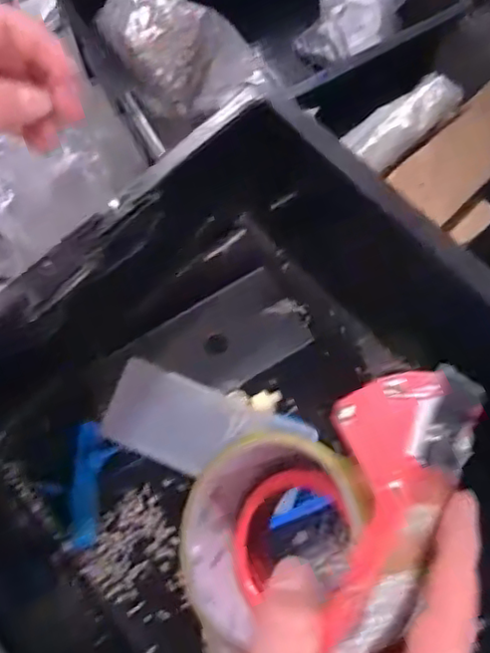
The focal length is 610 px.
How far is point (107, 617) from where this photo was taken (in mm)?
473

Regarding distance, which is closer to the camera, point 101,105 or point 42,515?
point 42,515

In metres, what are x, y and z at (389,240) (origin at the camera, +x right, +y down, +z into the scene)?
(0.122, -0.076, 0.543)

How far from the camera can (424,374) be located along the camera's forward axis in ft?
0.771

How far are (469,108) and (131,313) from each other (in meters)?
0.544

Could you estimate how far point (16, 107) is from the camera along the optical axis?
301 mm

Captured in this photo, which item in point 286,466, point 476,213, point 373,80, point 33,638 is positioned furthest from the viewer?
point 373,80

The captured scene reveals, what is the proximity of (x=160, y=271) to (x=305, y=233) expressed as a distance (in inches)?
5.29

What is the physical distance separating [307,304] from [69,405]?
0.728 feet

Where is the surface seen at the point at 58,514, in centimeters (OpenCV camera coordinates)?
(-15.2, 15.0, 48.6)

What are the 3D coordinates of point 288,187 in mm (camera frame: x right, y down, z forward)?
(37, -130, 570)

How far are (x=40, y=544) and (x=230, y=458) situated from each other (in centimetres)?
27.2

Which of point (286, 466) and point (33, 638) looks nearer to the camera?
point (286, 466)

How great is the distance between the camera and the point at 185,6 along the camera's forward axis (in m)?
0.809

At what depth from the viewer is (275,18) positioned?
979mm

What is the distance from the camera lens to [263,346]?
0.526 metres

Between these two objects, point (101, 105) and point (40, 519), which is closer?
point (40, 519)

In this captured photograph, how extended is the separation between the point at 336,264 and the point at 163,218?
0.524ft

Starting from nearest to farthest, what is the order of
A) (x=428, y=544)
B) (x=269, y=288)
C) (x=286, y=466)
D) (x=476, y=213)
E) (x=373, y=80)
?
1. (x=428, y=544)
2. (x=286, y=466)
3. (x=269, y=288)
4. (x=476, y=213)
5. (x=373, y=80)

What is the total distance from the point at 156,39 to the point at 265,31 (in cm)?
25.0

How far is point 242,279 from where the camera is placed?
54.8cm

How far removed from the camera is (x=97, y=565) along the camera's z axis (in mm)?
480

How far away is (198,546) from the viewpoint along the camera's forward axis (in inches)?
10.95
